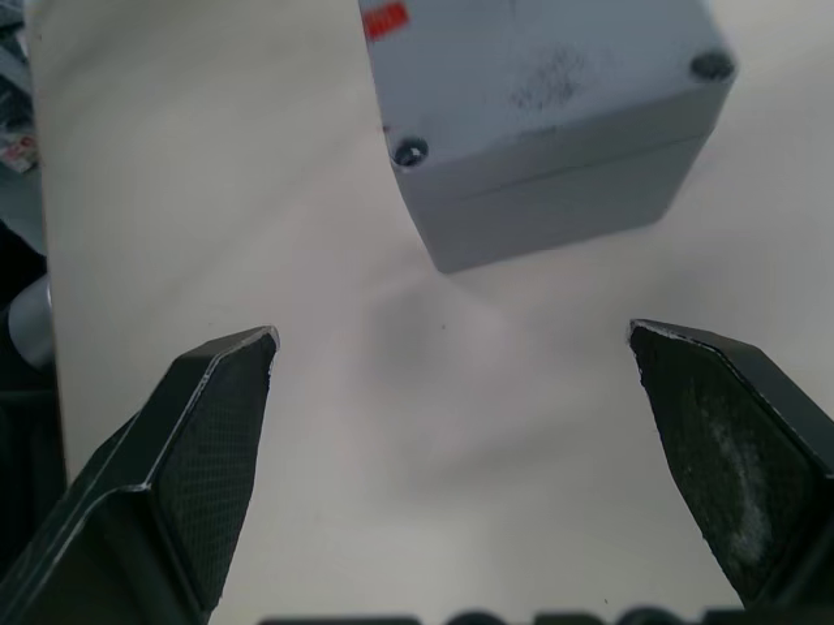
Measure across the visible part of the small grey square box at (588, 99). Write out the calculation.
True size ≈ 7.0 cm
Opposite edges: (385, 139), (733, 72)
Size in pixels = √((733 − 385)² + (139 − 72)²) = 354 px
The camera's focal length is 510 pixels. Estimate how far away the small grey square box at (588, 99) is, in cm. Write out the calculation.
Depth = focal length × true size / size in pixels = 510 × 7.0 / 354 = 10.1 cm
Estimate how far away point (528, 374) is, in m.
0.141
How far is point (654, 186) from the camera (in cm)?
12.6
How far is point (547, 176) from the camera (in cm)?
11.6
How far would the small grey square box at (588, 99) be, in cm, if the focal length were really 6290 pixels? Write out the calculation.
Depth = focal length × true size / size in pixels = 6290 × 7.0 / 354 = 124.4 cm
